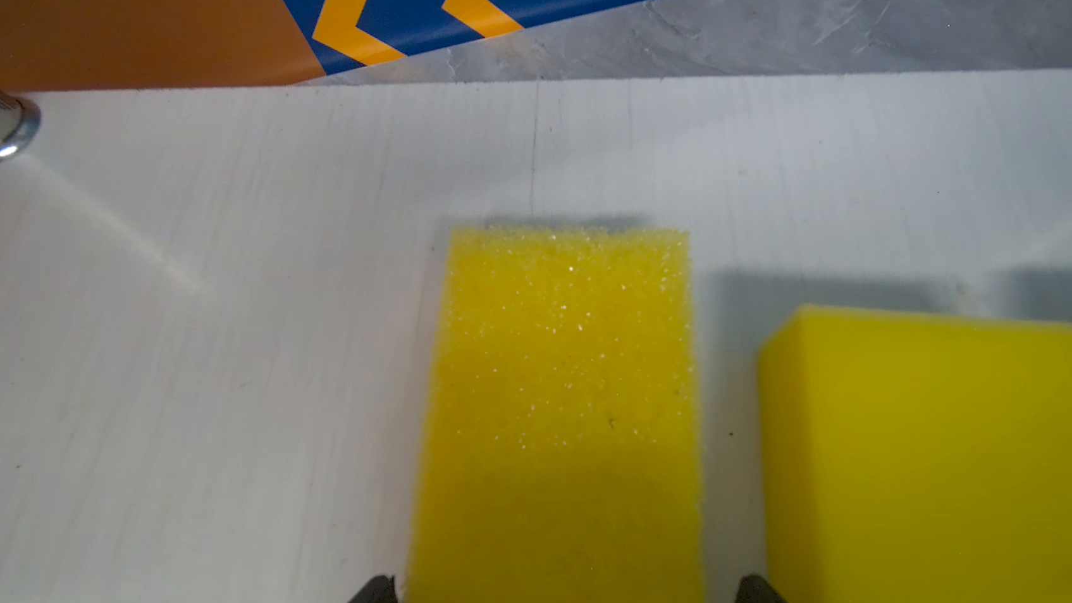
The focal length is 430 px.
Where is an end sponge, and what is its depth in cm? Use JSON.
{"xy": [565, 381], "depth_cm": 10.7}
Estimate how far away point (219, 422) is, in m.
0.128
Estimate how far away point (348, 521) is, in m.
0.118
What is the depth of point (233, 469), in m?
0.124
